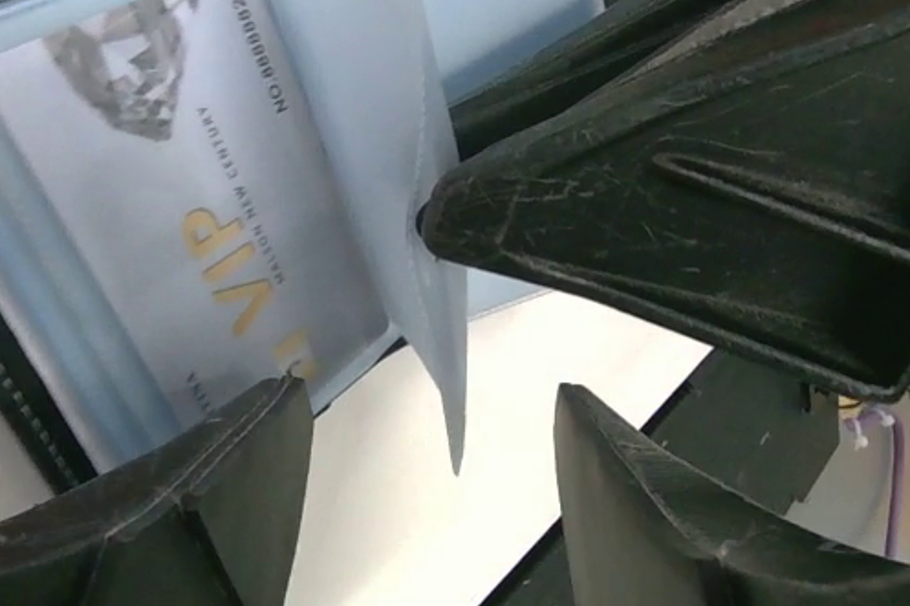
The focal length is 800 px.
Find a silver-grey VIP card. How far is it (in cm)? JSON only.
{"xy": [149, 105], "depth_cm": 14.8}
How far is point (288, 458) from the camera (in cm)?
12.7
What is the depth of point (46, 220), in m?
0.138
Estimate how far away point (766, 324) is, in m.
0.130
